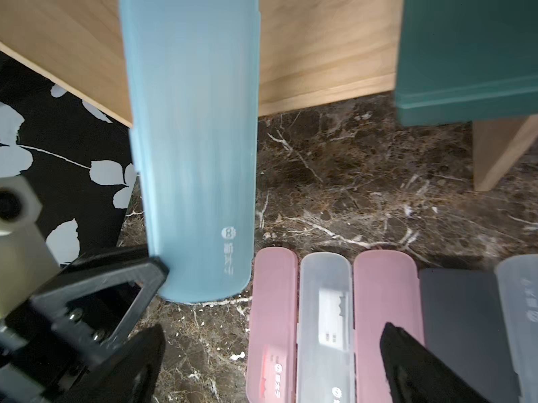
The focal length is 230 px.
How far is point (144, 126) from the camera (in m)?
0.133
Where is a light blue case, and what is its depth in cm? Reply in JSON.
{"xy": [192, 41], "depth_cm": 12.5}
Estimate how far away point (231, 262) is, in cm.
16.1
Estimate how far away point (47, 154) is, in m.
0.547
